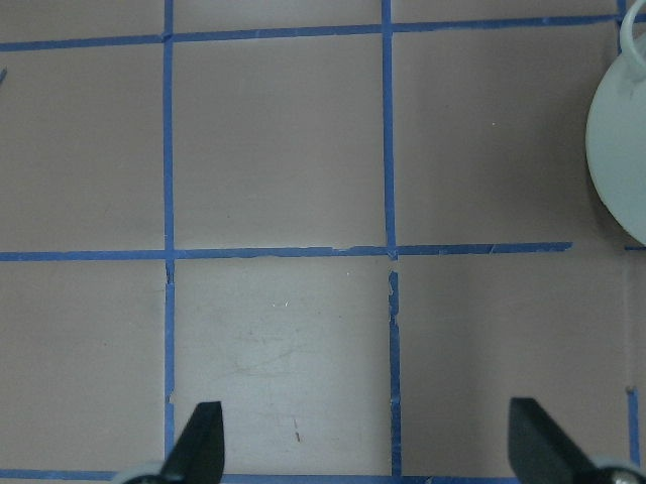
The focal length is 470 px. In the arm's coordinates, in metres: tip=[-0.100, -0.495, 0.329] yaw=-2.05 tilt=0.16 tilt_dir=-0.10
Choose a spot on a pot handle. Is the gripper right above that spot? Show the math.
Pot handle: pixel (629, 50)
Going straight down, the gripper lands at: (357, 311)
Error right in the picture ~ 0.254 m
Error up in the picture ~ 0.245 m
Picture right, in the arm's axes = (cos(yaw), sin(yaw)) = (cos(-2.05), sin(-2.05)) = (-0.461, -0.887)
Picture up, in the arm's axes = (-sin(yaw), cos(yaw)) = (0.887, -0.461)
Move = error right * picture right + error up * picture up = 0.254 * (-0.461, -0.887) + 0.245 * (0.887, -0.461) = (0.100, -0.338) m
New position = tip + move = (-0.100, -0.495) + (0.100, -0.338) = (0.000, -0.833) m
Distance to move = sqrt(0.100**2 + (-0.338)**2) = 0.352 m
Lined up (within 0.02 m)? 0.352 >= 0.02, so no
